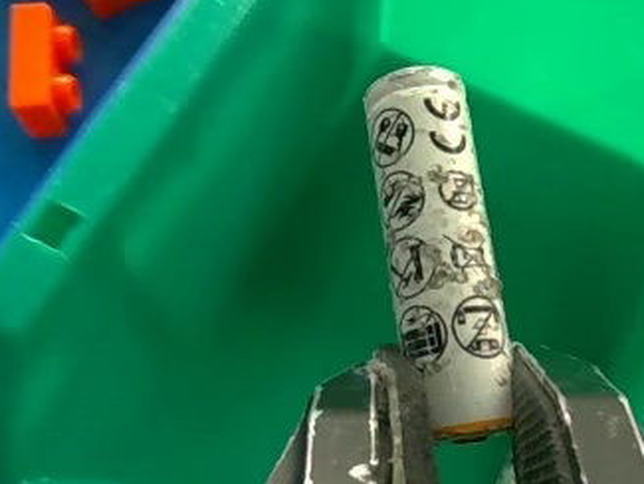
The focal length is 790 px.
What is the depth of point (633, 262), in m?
0.20
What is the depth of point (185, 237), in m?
0.15
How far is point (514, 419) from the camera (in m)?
0.10
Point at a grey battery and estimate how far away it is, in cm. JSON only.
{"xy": [442, 266], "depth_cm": 9.7}
